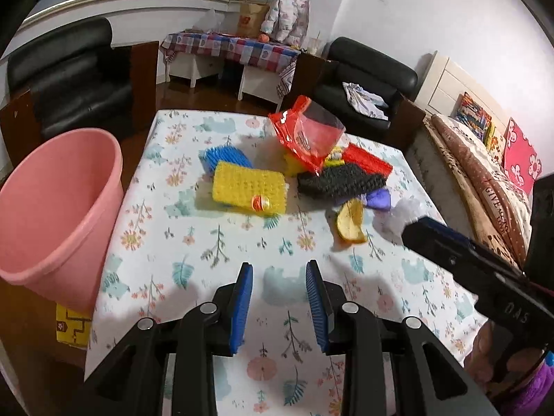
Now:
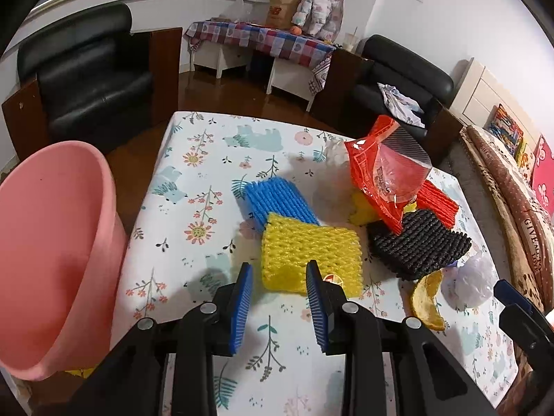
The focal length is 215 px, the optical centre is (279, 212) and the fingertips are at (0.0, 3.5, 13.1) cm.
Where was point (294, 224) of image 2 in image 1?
[235, 166]
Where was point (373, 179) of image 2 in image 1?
[295, 139]
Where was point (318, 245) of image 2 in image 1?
[251, 178]
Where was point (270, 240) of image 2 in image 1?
[218, 173]
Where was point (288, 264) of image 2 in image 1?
[229, 187]
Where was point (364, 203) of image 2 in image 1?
[293, 159]
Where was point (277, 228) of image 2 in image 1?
[223, 167]
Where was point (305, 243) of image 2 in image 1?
[242, 177]
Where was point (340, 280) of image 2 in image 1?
[267, 199]
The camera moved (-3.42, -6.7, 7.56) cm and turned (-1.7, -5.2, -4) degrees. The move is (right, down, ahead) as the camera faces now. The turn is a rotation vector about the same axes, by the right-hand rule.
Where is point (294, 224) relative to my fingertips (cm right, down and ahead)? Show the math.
In image 1: (235, 166)
Lens distortion: small
Without the rotation = (235, 166) rotated by (1.7, 5.2, 4) degrees = (258, 158)
Disparity in y = 158 - 224 = -66 px
Pixels from centre = 158 - 212 = -54 px
Depth = (focal length * move down - pixels from centre * move ahead) / disparity = (215 * (-6.7) - (-54) * 7.56) / (-66) = (-1440.5 - (-408.24)) / (-66) = -1032.26 / (-66) = 15.6 cm
Right of the camera = (x - centre x) * depth / focal length = (294 - 279) * 15.6 / 215 = 1.1 cm
Down from the camera = (y - centre y) * depth / focal length = (224 - 212) * 15.6 / 215 = 0.9 cm
Offset = (right, down, depth) - fingertips = (1.1, 0.9, 15.6) - (0.0, 3.5, 13.1) = (1.1, -2.6, 2.5) cm
Between the fingers? no
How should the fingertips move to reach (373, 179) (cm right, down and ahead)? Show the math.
In image 1: (295, 139)
Lens distortion: too large to triangulate
Estimated depth: about 17.4 cm
Right of the camera: about 8.3 cm
Down from the camera: about -2.9 cm
Offset = (right, down, depth) - fingertips = (8.3, -2.9, 17.4) - (0.0, 3.5, 13.1) = (8.3, -6.4, 4.3) cm
Between the fingers? no
